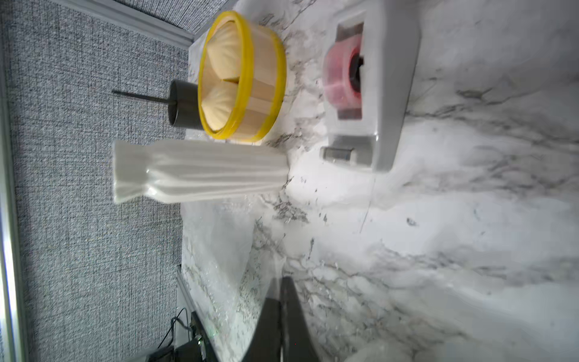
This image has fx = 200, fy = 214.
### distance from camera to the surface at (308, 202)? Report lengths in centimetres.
24.8 cm

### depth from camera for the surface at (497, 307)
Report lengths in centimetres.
12.7 cm

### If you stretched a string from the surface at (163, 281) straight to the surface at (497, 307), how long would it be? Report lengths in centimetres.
88.9 cm

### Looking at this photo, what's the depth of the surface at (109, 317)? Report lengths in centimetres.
66.3 cm

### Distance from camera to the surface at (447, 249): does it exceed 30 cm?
no

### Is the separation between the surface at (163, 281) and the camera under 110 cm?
yes

